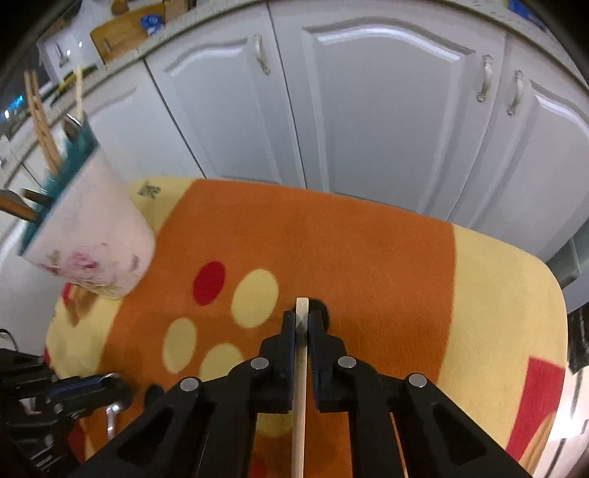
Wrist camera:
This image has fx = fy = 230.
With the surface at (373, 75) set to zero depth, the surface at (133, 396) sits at -18.2 cm.
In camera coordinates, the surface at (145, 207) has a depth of 22.8 cm.
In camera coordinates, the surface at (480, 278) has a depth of 12.5 cm.
